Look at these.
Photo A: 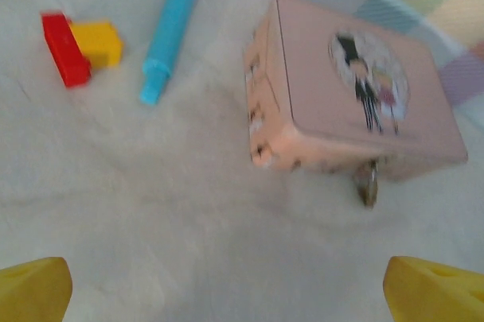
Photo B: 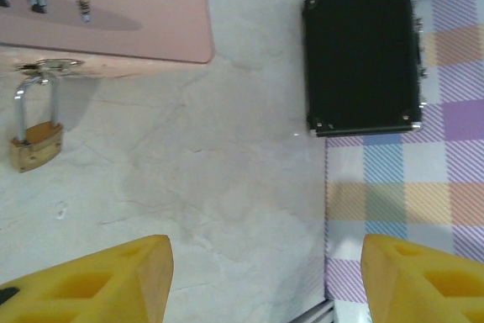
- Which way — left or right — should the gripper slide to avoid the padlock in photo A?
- left
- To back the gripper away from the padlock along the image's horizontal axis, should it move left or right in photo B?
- right
